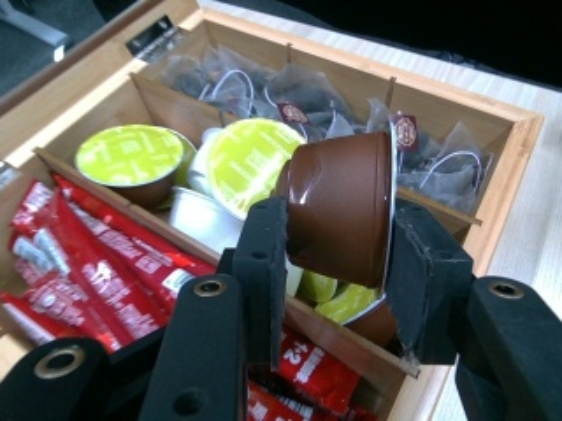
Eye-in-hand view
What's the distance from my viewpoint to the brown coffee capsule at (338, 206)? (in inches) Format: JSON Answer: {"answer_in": 4.0}
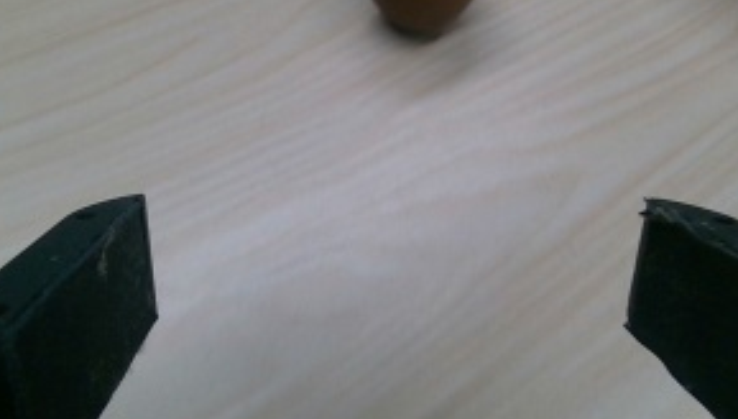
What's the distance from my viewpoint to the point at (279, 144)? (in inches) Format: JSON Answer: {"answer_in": 8.1}
